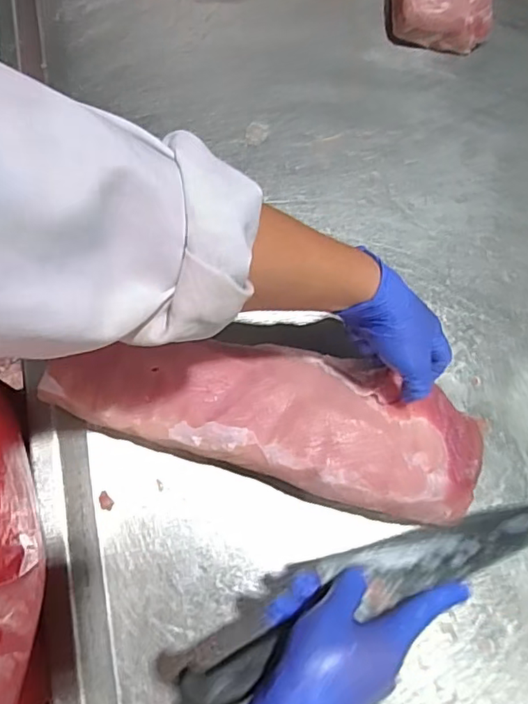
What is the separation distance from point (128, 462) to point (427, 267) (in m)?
0.39

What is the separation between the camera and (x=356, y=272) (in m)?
0.39

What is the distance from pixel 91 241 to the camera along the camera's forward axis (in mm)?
267

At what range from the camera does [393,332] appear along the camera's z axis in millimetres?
439

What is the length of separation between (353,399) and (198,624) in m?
0.24

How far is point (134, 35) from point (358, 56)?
29.5 centimetres

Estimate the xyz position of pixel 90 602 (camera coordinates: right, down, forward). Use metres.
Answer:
(-0.153, 0.216, 0.500)

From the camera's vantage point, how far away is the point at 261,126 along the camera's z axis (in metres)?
0.66

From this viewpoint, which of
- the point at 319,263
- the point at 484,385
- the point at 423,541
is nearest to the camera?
the point at 319,263

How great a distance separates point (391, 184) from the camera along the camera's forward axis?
0.65m

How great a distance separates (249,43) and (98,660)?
2.304ft

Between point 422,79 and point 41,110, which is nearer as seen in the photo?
point 41,110

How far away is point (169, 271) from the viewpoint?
311 mm

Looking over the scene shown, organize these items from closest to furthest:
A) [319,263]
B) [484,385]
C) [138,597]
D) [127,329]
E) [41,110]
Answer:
[41,110] < [127,329] < [319,263] < [138,597] < [484,385]

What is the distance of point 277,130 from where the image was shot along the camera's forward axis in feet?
2.18

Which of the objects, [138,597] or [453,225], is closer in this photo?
[138,597]

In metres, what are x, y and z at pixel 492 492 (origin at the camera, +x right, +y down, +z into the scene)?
(0.224, 0.135, 0.578)

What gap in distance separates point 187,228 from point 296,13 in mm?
581

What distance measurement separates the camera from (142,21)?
67.8 cm

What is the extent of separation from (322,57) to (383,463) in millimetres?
522

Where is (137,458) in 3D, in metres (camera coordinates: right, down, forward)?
(-0.124, 0.101, 0.546)

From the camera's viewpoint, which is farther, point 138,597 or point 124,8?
point 124,8

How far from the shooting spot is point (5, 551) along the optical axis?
12.75 inches
